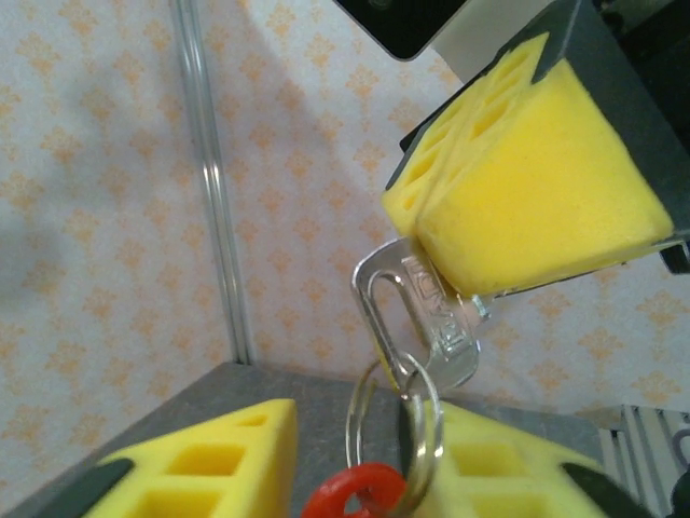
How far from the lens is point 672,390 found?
2.004ft

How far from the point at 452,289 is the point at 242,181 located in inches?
32.57

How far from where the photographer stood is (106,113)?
680 mm

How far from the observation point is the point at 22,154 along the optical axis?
0.575m

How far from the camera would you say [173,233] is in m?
0.803

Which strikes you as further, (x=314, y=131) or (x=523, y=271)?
(x=314, y=131)

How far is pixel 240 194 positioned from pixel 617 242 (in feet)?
2.765

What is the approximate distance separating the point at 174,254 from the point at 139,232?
0.084 metres

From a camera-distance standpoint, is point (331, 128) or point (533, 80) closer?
point (533, 80)

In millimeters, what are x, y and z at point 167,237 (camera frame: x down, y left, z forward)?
(-41, 323, 793)

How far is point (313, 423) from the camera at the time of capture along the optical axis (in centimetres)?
67.9

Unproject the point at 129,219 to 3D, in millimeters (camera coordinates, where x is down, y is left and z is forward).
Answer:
(-69, 359, 721)

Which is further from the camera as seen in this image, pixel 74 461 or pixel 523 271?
pixel 74 461

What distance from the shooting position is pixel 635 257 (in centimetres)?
7.2

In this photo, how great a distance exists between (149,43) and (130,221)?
1.048 ft

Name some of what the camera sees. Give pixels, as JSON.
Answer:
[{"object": "silvery key", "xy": [404, 312]}]

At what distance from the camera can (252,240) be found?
87.9 cm

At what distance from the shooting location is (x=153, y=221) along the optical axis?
76.3 cm
